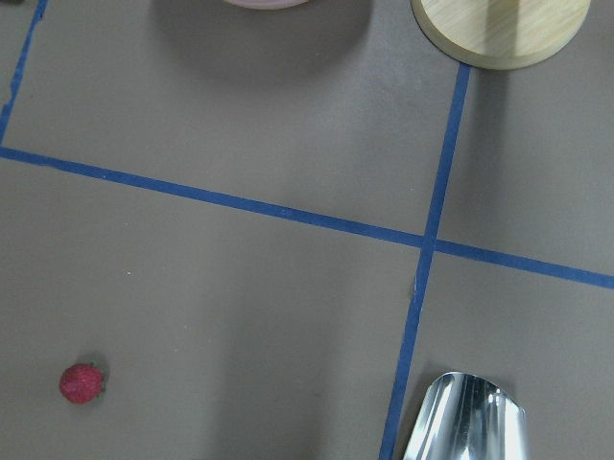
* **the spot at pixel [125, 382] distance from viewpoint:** 36.7 centimeters
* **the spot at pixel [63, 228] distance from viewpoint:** 39.0 centimeters
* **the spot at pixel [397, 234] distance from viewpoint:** 36.3 centimeters
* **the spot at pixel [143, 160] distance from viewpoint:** 39.2 centimeters
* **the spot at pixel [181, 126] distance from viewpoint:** 39.3 centimeters
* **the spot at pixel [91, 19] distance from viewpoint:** 41.6 centimeters
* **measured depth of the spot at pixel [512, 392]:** 34.0 centimeters
